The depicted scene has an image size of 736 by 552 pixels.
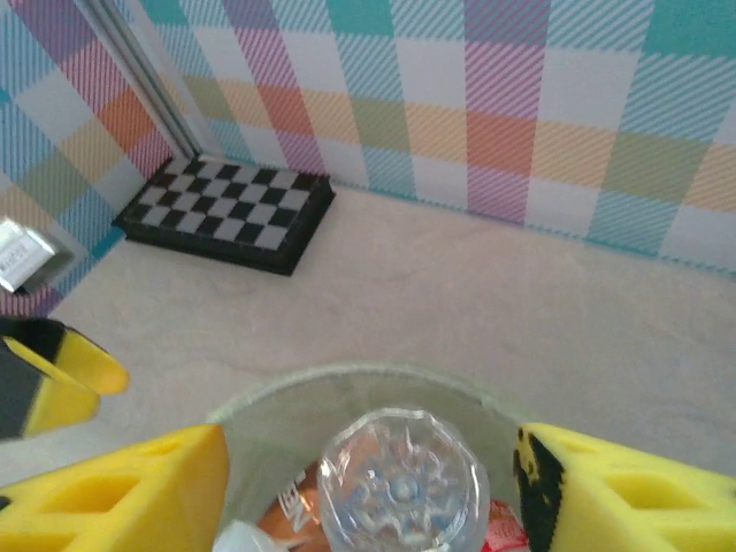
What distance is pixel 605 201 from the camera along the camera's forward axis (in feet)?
1.880

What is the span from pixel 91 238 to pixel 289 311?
455 mm

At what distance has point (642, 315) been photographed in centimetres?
53.8

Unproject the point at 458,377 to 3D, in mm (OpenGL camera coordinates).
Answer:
(114, -120, -540)

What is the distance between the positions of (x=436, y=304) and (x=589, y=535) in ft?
1.794

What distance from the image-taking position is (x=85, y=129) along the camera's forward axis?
771 mm

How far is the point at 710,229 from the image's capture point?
53.1 cm

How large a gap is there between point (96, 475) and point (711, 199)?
2.052 feet

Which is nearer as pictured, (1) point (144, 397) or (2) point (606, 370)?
(2) point (606, 370)

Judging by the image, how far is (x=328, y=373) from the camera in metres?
0.264

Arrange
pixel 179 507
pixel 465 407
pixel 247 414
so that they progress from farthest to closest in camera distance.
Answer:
pixel 247 414 > pixel 465 407 > pixel 179 507

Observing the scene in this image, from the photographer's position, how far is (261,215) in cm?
71.7

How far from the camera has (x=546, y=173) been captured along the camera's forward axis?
0.582 meters

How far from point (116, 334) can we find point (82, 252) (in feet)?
0.774

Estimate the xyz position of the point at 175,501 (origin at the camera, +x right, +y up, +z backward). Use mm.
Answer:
(-29, -35, -70)

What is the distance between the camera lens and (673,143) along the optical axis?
476mm

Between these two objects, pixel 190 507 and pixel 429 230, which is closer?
pixel 190 507
